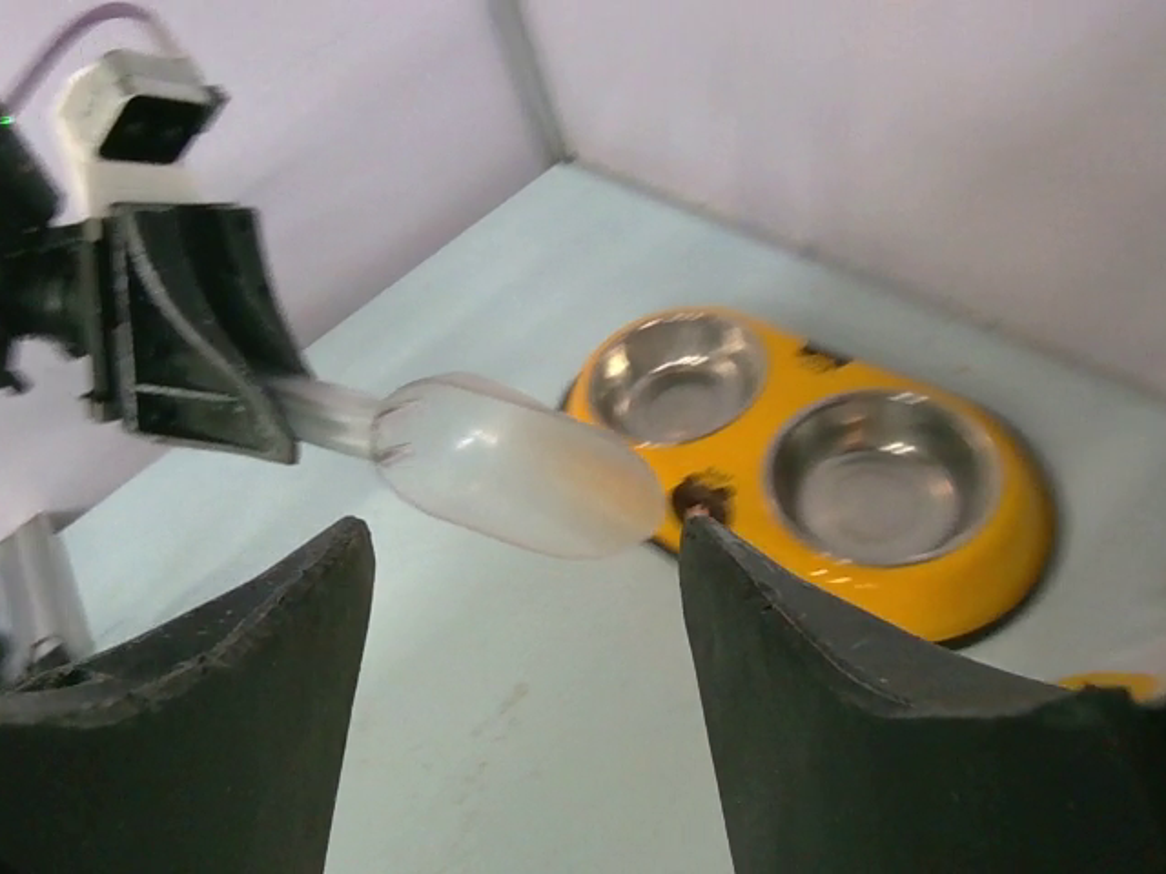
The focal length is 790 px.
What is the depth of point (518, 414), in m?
0.291
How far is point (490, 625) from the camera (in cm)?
57.6
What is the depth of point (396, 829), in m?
0.502
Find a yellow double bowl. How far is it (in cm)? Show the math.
Location: (855, 468)
Opposite edges: (576, 382), (1046, 561)
Size in pixels = √((1046 − 576)² + (561 − 382)²) = 503 px
Actual size ≈ 33.9 cm
Depth = focal length × actual size / size in pixels = 790 × 33.9 / 503 = 53.2 cm
